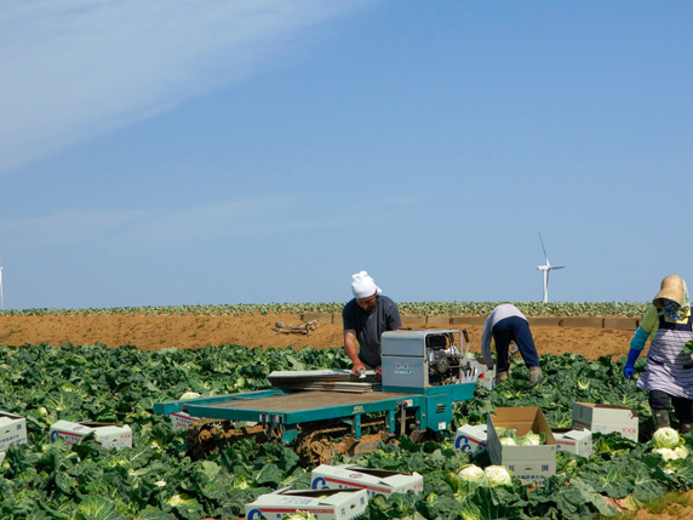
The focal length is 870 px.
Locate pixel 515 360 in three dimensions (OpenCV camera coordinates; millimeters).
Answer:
(3385, 2042, 17902)

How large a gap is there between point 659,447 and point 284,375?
4412 mm

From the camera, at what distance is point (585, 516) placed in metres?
7.10

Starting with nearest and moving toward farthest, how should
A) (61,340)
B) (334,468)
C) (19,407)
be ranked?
1. (334,468)
2. (19,407)
3. (61,340)

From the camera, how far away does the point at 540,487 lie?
7794mm

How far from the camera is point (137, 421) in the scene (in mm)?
11828

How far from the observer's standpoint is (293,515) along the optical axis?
21.3 ft

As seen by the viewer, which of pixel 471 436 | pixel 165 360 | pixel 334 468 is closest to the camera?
pixel 334 468

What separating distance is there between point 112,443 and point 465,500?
173 inches

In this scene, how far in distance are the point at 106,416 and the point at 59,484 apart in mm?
4702

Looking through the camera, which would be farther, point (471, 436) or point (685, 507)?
point (471, 436)

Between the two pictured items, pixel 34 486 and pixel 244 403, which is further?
pixel 244 403

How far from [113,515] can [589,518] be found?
12.4 ft

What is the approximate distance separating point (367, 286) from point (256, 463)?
291 cm

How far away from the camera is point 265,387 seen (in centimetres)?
1461

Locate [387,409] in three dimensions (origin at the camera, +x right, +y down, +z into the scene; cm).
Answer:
(43, 161, 944)

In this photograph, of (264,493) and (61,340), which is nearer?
(264,493)

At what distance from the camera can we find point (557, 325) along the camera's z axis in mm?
30322

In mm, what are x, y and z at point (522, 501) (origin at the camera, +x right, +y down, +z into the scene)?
(1407, 1944, 7118)

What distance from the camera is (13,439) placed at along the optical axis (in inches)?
366

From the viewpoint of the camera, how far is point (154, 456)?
377 inches

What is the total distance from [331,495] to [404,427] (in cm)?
291

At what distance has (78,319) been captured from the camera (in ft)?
120
